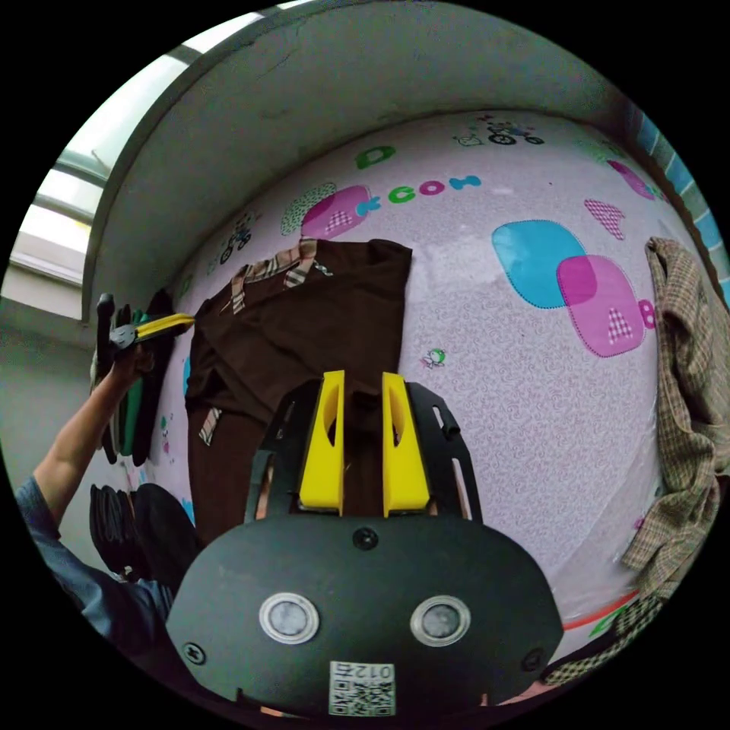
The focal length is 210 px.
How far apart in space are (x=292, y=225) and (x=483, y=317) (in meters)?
0.390

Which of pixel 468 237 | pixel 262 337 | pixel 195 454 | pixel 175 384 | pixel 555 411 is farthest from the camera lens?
pixel 175 384

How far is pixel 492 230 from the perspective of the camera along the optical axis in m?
0.211

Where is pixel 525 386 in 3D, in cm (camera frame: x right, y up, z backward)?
(16.2, -1.5, -18.2)

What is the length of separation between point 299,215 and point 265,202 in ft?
0.707

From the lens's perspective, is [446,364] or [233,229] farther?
[233,229]

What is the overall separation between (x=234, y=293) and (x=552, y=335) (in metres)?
0.534

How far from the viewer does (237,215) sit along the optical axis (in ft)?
1.608

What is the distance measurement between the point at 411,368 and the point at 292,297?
0.212 metres

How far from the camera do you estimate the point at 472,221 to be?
0.222 m

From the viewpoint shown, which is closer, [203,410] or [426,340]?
[426,340]

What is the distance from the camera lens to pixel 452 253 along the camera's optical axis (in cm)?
22.7

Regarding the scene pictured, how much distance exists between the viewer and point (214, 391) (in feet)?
1.163

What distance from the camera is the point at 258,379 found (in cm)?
30.7

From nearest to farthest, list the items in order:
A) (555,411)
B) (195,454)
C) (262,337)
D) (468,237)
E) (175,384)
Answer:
1. (555,411)
2. (468,237)
3. (262,337)
4. (195,454)
5. (175,384)

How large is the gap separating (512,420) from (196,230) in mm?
965

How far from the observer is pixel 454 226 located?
23.0 centimetres

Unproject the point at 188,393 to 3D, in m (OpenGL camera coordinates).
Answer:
(-0.401, -0.049, -0.379)

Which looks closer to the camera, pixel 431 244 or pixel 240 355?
pixel 431 244

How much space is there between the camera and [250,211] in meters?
0.456

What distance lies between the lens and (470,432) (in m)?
0.197

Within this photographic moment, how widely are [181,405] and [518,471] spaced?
709 millimetres

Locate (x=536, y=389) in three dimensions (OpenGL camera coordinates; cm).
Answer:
(17.4, -1.8, -17.6)
